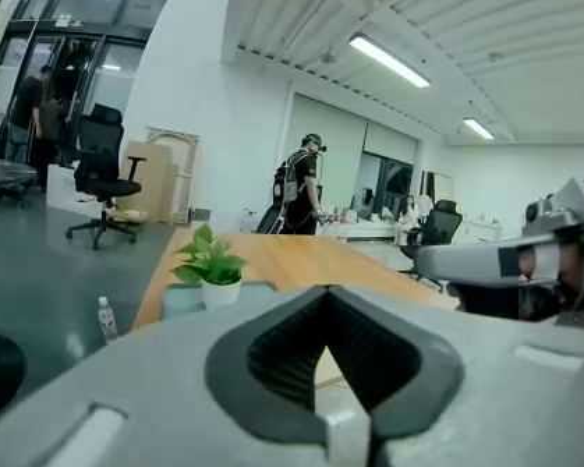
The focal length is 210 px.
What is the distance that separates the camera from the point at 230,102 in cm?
275.0

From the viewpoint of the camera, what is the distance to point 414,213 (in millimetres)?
4092

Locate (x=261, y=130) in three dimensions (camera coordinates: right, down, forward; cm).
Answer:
(-52.4, -158.8, 304.4)

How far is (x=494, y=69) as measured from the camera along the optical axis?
1322mm

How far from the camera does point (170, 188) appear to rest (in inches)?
105.65

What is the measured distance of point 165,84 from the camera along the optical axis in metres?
2.352

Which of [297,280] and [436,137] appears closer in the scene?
[297,280]

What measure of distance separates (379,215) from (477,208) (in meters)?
2.500

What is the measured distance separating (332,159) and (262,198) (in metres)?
1.538

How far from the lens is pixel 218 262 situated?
20.35 inches

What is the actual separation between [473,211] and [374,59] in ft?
14.235

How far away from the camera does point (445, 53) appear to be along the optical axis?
145.2cm

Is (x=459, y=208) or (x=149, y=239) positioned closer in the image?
(x=149, y=239)

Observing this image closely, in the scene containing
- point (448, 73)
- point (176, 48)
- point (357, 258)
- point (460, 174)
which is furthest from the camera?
point (460, 174)

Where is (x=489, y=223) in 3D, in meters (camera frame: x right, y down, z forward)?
(4.438, 0.009, 3.559)

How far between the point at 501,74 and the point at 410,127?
2.616m

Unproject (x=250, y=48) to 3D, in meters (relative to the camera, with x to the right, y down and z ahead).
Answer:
(-0.749, -2.689, 2.390)

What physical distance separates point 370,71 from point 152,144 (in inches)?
129.91

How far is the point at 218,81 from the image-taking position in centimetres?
257.8

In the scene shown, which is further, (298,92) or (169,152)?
(298,92)

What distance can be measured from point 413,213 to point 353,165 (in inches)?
67.86

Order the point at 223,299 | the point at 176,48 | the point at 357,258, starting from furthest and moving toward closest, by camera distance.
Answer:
the point at 176,48, the point at 357,258, the point at 223,299

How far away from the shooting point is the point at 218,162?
2.986 m
